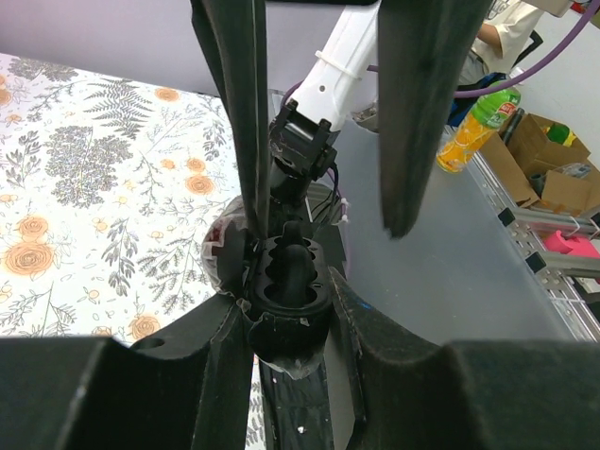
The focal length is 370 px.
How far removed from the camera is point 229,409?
7.6cm

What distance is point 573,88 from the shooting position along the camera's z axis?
6.520 feet

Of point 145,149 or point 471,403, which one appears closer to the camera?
point 471,403

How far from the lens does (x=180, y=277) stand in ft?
1.365

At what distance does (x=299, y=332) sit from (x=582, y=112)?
2.445 m

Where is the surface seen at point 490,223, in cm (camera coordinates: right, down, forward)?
(36.5, -0.3, 71.3)

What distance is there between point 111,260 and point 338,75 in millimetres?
325

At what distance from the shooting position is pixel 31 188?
16.67 inches

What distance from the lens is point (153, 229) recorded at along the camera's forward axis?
0.446m

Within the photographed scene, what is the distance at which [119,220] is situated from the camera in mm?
436

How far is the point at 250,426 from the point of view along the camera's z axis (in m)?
0.342

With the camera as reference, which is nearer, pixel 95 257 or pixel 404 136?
pixel 404 136

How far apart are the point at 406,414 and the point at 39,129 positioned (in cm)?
58.8

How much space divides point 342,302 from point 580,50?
254.2 centimetres

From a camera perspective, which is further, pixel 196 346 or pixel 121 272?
pixel 121 272

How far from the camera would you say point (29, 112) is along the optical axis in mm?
499

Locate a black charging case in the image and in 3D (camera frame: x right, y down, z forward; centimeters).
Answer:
(282,324), at (-0.4, 2.5, 9.4)

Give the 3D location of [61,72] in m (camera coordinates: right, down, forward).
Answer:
(-0.378, -0.242, 0.576)
